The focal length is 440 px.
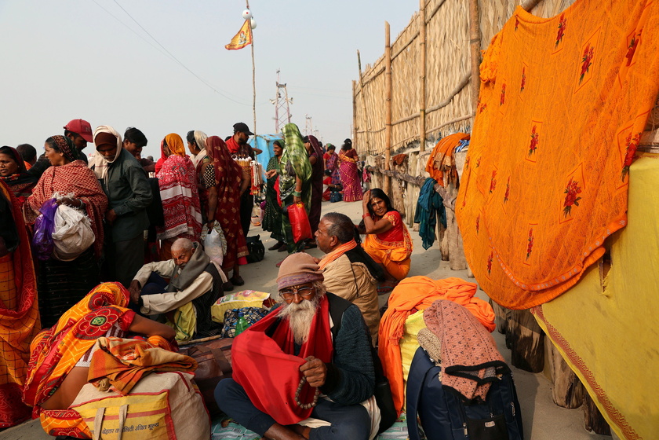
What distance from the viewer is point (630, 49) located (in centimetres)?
177

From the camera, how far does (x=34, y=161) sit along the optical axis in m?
5.84

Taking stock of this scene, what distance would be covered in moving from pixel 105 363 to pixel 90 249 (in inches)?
75.8

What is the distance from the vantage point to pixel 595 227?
6.25 feet

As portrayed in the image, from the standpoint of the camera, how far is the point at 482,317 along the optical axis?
2.72 metres

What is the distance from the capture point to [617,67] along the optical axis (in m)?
1.84

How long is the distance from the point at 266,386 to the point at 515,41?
2.79m

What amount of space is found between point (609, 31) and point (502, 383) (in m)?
1.68

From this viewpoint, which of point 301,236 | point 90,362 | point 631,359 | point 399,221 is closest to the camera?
point 631,359

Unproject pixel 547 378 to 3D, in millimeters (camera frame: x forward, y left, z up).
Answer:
(3000, -1481, -1072)

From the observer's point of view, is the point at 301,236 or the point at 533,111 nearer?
the point at 533,111

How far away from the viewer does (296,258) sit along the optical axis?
2.54m

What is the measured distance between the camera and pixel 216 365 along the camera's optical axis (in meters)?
3.02

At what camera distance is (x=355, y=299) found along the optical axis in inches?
131

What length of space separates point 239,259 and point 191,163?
5.17 feet

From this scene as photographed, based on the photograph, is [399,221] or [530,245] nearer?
[530,245]

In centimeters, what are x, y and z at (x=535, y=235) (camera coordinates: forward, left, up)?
(246, -115, -9)

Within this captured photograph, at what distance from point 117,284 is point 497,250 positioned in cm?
265

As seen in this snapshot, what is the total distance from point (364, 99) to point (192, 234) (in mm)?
10886

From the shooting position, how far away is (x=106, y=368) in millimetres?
2449

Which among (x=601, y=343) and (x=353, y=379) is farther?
(x=353, y=379)

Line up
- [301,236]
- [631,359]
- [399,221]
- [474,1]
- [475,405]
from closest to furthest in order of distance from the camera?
[631,359] → [475,405] → [474,1] → [399,221] → [301,236]

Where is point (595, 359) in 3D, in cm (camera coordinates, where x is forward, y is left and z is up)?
(201, -120, -63)
